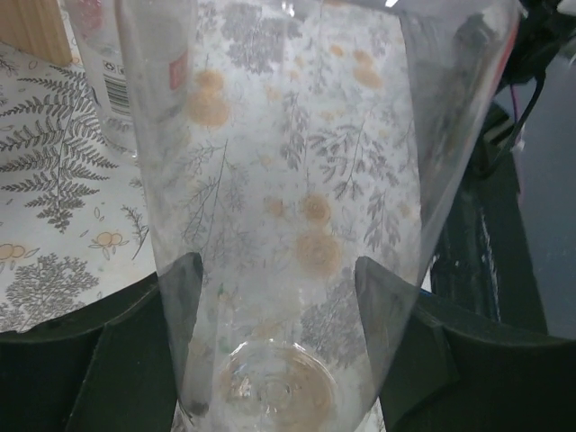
farther from lens, the point at [92, 340] or the point at [123, 114]	the point at [123, 114]
depth to the point at [97, 407]	71 mm
est. distance the point at [104, 206] to the point at [97, 407]	217 mm
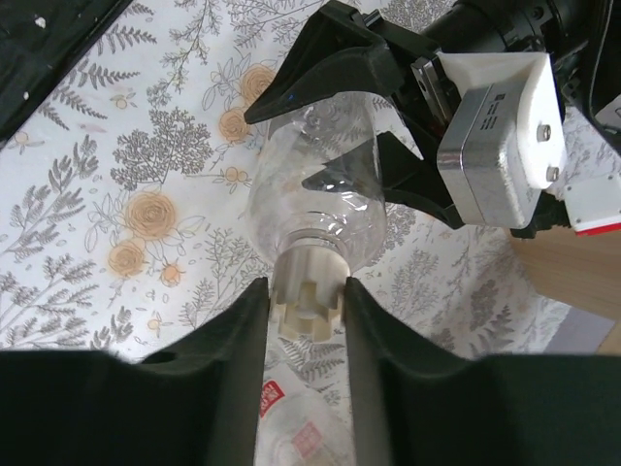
farther from lens, the point at [176, 315] or the point at [506, 178]	the point at [176, 315]
depth to the point at [389, 310]	452 mm
est. distance the point at [372, 200] to the point at [388, 238]	266 mm
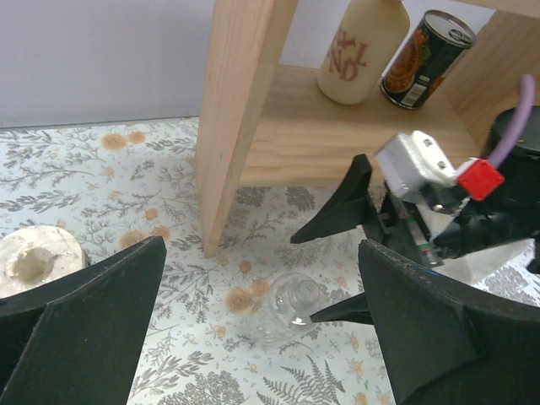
farther from lens, the point at [335, 248] or the point at [428, 191]	the point at [335, 248]
depth to the point at [160, 369]	423 mm
est. distance the point at [160, 369] to the point at [481, 38]	640 mm
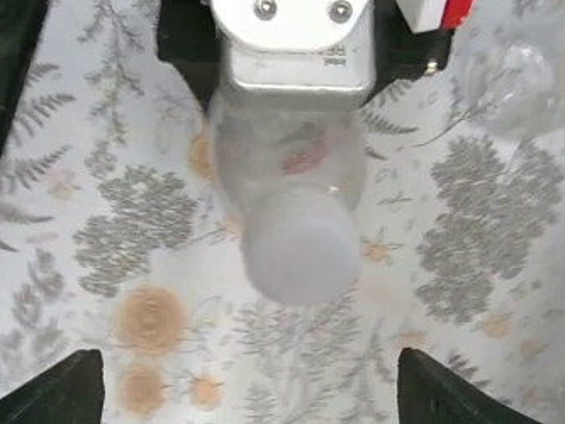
farther from lens, the point at [165, 258] or the point at [418, 390]	the point at [165, 258]
depth to the point at [150, 267]	395 mm
est. distance the point at [472, 217] to the point at [150, 267]	206 mm
